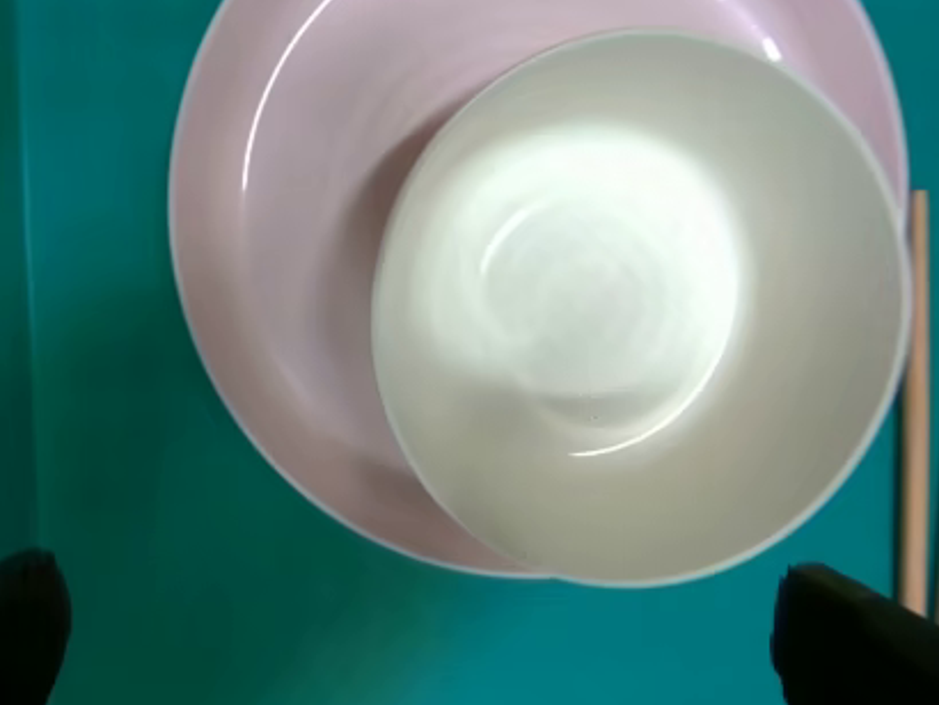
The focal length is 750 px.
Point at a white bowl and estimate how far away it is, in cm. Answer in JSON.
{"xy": [642, 303], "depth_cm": 20.3}
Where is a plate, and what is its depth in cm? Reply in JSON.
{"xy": [383, 14], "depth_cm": 18.6}
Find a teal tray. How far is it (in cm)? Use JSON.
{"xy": [266, 632], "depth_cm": 20.8}
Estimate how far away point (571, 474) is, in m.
0.203
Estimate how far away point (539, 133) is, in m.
0.196
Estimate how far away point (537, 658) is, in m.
0.217
